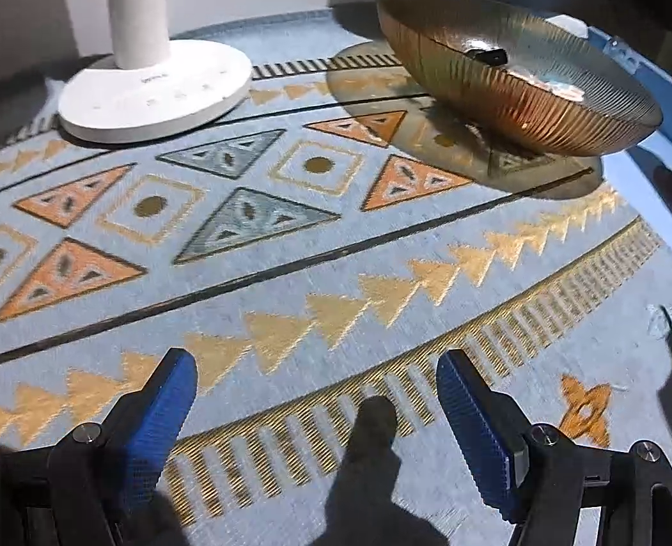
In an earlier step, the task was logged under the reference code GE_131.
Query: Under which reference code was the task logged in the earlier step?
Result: The task was logged under the reference code GE_131.
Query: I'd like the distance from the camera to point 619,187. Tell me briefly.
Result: Around 26.6cm.
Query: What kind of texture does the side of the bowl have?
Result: Ribbed, with fine ridges
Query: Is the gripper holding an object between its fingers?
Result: No, the gripper's fingers are empty.
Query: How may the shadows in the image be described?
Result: Dark and clearly visible
